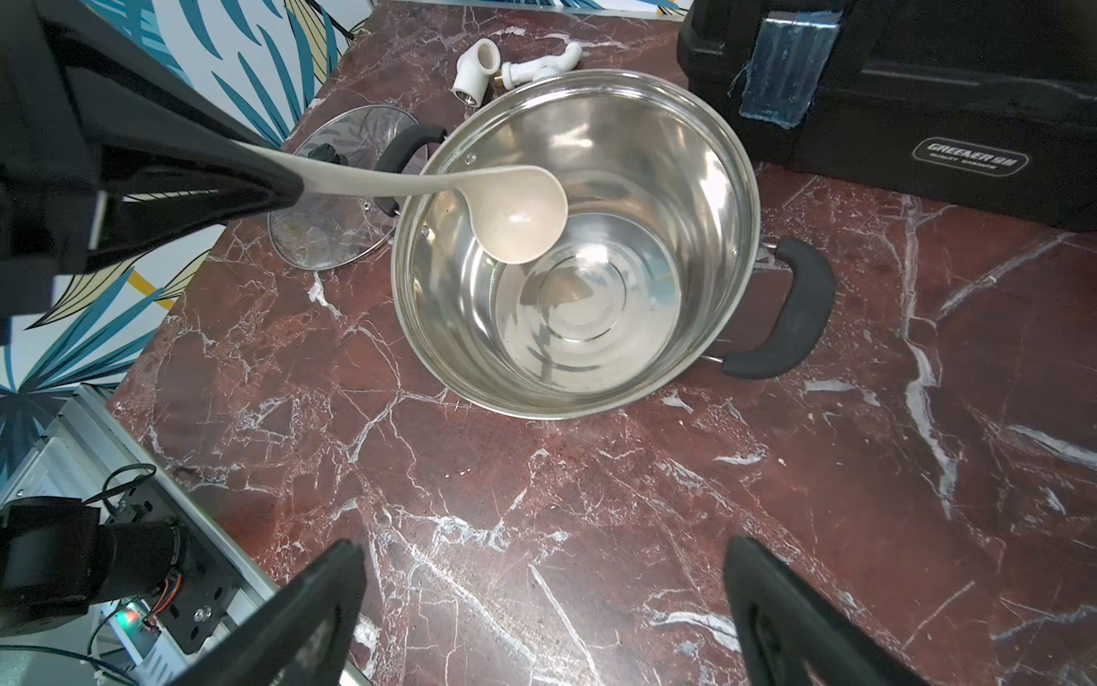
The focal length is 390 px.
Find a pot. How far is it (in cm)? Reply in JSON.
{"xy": [557, 336], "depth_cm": 37.1}
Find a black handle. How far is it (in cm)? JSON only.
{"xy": [805, 312], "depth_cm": 20.5}
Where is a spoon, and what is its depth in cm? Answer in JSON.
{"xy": [516, 198], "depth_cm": 32.7}
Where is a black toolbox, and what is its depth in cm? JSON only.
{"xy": [954, 98], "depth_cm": 24.1}
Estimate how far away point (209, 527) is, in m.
0.403
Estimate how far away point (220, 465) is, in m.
0.430
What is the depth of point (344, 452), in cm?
39.4
